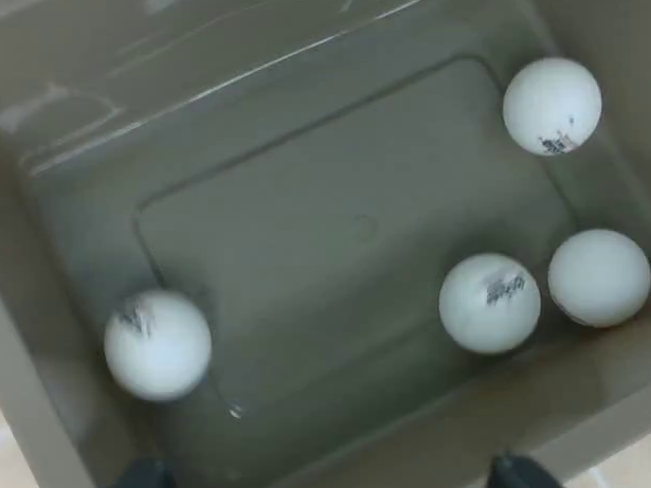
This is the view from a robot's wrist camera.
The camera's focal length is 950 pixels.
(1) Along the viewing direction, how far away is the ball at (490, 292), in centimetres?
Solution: 36.7 centimetres
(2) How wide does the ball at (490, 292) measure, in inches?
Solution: 1.5 inches
